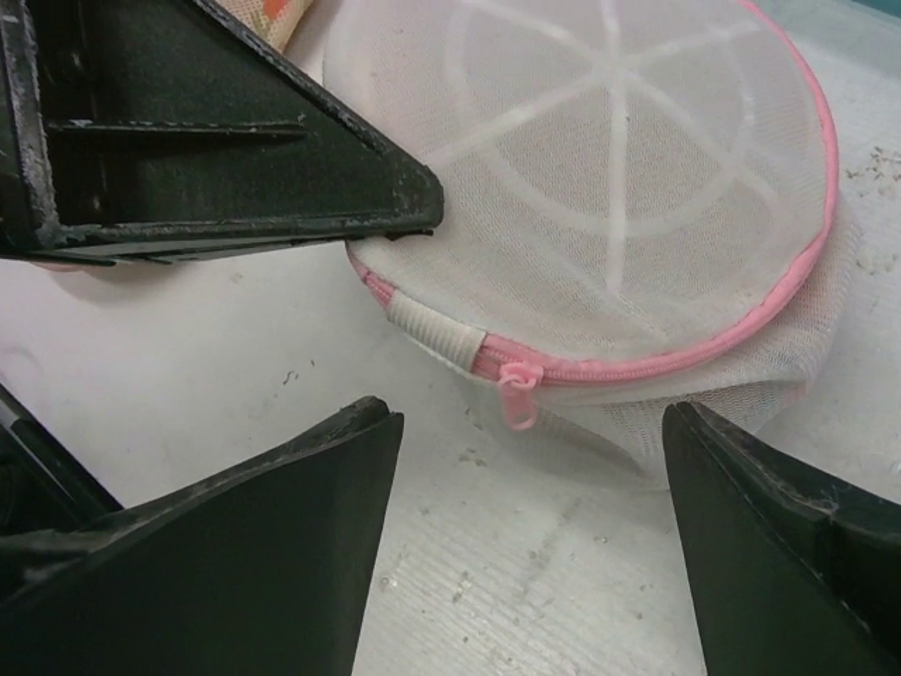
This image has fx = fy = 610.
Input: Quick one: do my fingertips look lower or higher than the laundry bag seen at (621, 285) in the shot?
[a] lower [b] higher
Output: a
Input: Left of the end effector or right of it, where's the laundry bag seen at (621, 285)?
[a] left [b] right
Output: b
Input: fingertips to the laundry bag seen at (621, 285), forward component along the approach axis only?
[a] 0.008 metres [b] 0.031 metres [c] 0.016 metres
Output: b
